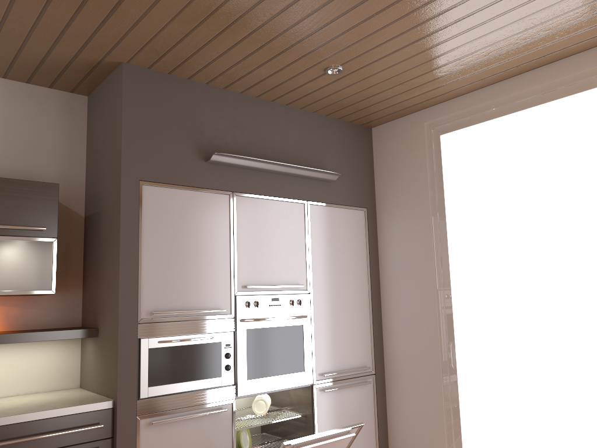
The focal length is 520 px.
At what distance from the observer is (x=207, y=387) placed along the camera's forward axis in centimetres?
291

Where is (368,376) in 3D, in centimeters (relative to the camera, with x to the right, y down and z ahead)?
(51, 110, 373)

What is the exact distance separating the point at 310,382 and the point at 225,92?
6.36 ft

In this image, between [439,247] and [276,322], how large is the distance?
4.05 feet

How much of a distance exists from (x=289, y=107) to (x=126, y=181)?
1.31 metres

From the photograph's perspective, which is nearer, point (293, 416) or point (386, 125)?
point (293, 416)

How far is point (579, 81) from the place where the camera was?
291 centimetres

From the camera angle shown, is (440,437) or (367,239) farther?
(367,239)

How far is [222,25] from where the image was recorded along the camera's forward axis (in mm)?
2497

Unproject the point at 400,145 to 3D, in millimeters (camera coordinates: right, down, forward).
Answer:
(760, -586, 3865)

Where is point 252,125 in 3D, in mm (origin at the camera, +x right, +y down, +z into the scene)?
(-296, -636, 3349)

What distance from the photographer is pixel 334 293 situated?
143 inches

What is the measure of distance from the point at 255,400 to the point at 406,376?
1.09 m

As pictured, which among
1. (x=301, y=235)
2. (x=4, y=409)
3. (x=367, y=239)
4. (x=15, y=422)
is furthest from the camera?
(x=367, y=239)

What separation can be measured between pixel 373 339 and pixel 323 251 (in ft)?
2.57

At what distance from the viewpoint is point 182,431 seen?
2.79 m

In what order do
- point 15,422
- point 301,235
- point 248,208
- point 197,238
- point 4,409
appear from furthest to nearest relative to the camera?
point 301,235 → point 248,208 → point 197,238 → point 4,409 → point 15,422

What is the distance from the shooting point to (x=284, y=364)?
3268mm

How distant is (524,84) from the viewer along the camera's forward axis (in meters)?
3.14

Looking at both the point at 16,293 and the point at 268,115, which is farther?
the point at 268,115

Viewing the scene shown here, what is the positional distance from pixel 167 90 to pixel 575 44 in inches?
89.7

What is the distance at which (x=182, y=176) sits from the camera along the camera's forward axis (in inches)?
117

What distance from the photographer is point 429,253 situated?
142 inches
